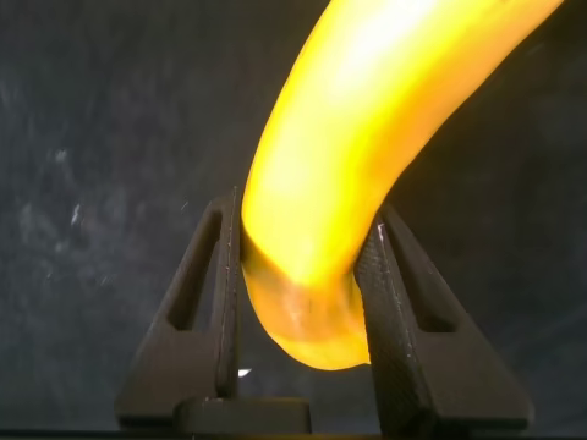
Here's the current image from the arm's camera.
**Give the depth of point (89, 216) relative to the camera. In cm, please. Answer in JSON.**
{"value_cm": 22.1}

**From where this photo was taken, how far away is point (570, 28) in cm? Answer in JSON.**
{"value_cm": 18.3}

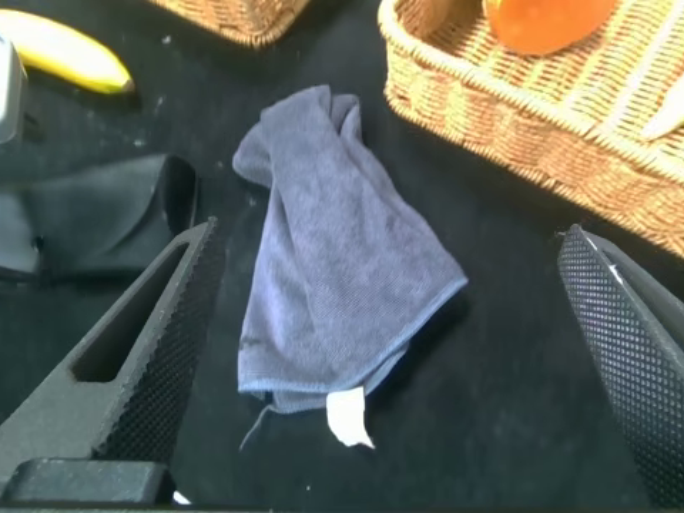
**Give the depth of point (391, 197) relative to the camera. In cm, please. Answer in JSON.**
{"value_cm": 28.1}

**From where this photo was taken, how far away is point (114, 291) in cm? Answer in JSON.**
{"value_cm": 30.4}

